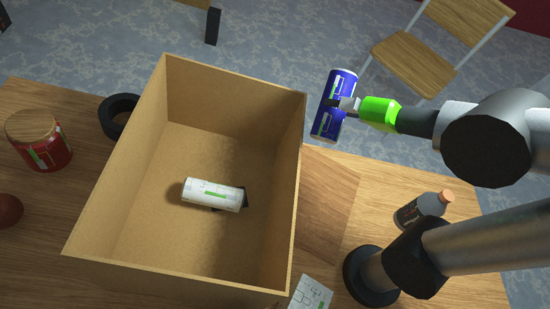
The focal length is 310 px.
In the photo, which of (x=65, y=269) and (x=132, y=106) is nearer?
(x=65, y=269)

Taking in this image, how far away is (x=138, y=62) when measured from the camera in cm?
185.0

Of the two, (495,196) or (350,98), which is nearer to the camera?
(350,98)

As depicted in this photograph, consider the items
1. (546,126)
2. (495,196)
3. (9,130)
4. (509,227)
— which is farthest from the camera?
(495,196)

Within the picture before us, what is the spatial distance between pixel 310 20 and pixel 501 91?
235.4 cm

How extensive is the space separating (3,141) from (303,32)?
2.160 metres

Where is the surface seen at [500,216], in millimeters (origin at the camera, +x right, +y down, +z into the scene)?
(296, 82, 408)

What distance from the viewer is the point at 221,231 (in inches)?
26.62

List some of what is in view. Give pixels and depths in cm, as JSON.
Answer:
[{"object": "can", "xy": [212, 194], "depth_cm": 66.0}, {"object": "jar", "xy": [38, 140], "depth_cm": 56.4}, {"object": "bottle", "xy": [423, 208], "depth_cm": 71.9}]

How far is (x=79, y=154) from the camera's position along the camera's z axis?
68.9 cm

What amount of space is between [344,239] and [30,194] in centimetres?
67.9

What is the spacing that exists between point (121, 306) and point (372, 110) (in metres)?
0.556

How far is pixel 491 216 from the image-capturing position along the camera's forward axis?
423 mm

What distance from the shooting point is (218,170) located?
0.752 metres

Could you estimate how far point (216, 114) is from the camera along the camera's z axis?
74.4 centimetres

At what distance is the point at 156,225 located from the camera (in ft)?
2.125

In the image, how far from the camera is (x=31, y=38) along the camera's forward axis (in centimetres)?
173.9

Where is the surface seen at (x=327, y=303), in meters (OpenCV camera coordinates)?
(0.096, 0.273, 0.568)
